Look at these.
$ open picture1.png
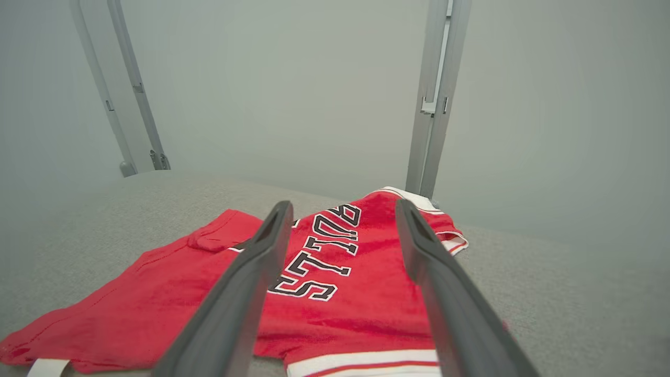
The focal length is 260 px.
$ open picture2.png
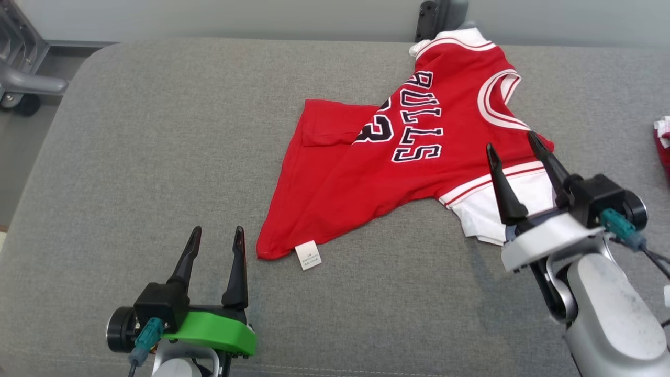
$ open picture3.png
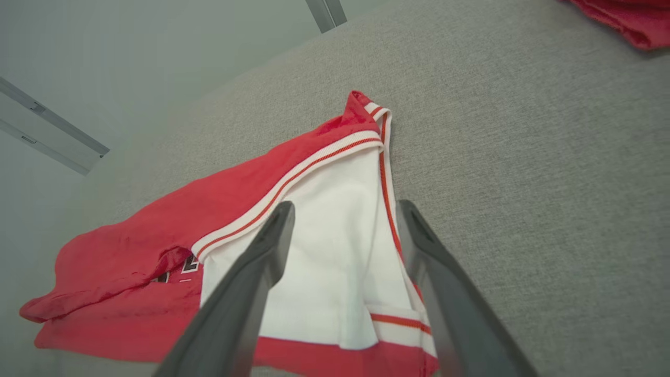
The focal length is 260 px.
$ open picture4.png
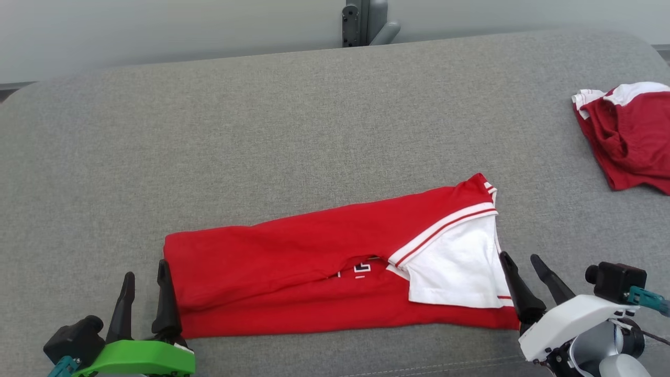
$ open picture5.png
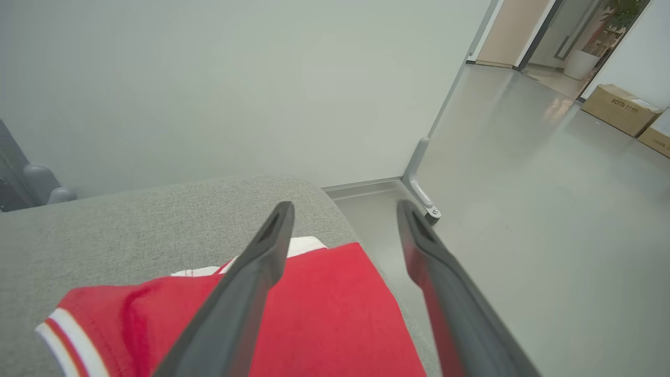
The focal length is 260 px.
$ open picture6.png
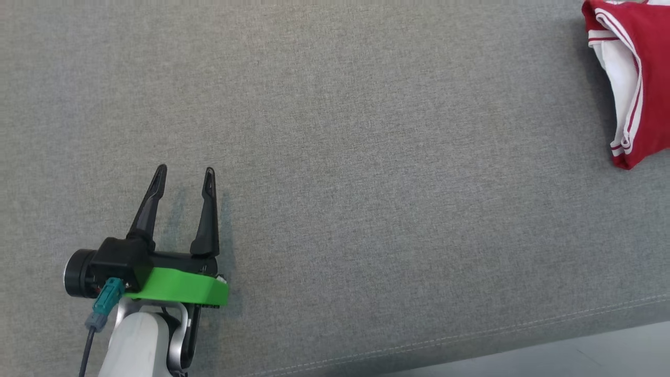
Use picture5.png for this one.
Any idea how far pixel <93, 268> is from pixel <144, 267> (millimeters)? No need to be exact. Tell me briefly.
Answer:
It comes to 40 mm.
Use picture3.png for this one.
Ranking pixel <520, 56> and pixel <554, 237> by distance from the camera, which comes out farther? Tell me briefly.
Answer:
Looks like pixel <520, 56>.
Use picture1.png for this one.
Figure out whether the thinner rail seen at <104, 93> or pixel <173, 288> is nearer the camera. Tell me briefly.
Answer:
It's pixel <173, 288>.
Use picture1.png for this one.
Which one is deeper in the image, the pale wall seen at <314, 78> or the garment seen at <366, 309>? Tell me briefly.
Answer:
Probably the pale wall.
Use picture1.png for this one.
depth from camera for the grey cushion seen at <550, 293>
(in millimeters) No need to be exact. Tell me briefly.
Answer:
Estimated at 253 mm.
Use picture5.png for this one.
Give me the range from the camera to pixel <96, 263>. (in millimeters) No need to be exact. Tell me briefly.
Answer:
It's 217 mm away.
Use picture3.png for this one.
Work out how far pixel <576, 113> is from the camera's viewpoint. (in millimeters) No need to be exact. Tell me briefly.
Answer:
The depth is 151 mm.
